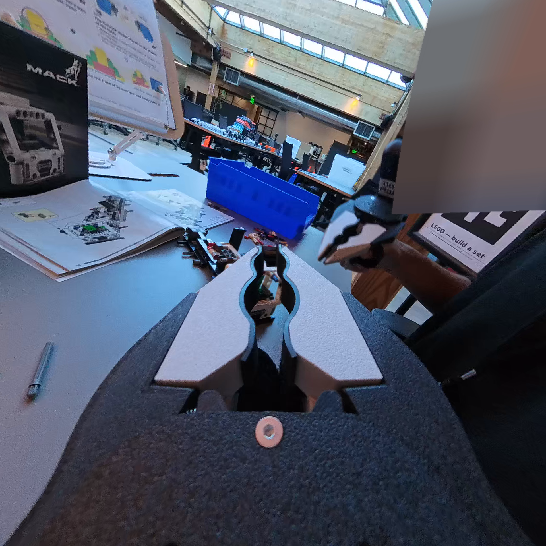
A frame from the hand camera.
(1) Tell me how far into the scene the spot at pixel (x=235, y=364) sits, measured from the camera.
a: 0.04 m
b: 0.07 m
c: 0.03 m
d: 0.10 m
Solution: b
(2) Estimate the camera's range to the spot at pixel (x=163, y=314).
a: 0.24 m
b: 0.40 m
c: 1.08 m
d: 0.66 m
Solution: a
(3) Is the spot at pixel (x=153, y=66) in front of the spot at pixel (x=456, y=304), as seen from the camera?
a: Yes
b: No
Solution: b
